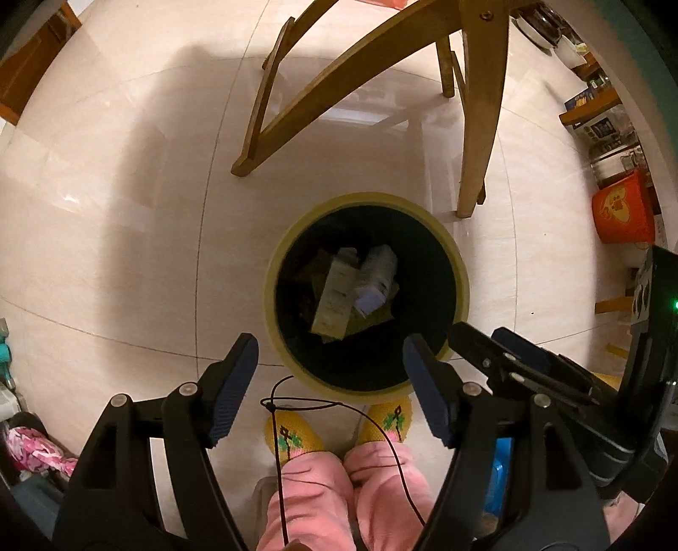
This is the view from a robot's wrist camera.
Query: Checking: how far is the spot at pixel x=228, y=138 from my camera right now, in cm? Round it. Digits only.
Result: 53
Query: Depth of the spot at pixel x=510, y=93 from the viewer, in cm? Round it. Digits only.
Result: 63
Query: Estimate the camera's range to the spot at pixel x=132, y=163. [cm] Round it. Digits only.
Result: 50
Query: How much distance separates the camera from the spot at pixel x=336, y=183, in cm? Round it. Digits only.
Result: 54
